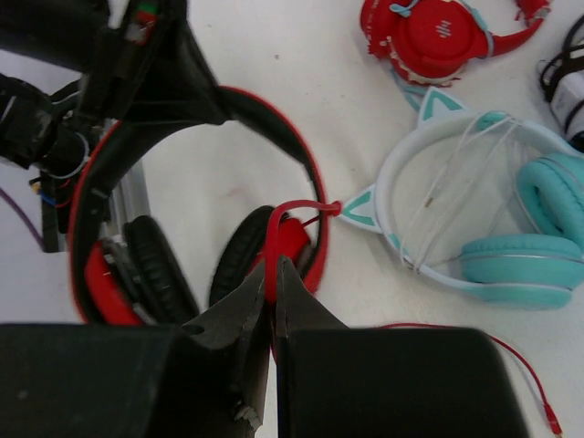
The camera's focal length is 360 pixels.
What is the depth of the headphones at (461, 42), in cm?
36.9
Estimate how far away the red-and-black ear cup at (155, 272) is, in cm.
20.7
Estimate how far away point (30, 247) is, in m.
0.465
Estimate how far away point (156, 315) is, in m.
0.212
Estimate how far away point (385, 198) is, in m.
0.355
